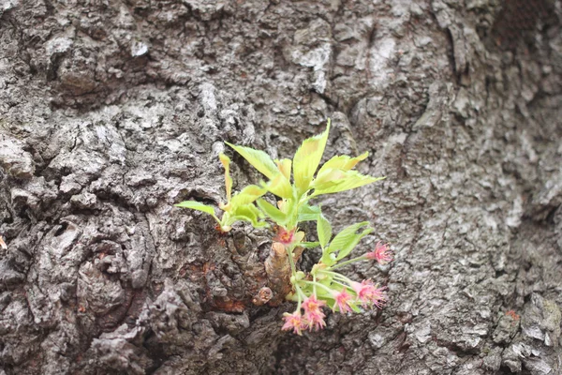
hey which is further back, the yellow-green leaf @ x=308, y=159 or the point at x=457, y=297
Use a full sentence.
In this photo, of the yellow-green leaf @ x=308, y=159 and the point at x=457, y=297, the more distant one is the point at x=457, y=297.
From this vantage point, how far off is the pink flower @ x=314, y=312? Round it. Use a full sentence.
Seen from the camera, the pink flower @ x=314, y=312 lies at a depth of 42cm.
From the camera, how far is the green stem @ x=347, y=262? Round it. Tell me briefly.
From the lens, the green stem @ x=347, y=262 is about 46cm away.
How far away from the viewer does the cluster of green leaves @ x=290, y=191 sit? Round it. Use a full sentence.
The picture puts the cluster of green leaves @ x=290, y=191 at a depth of 43cm.
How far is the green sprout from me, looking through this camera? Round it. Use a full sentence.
The camera's distance to the green sprout comes out to 45cm.
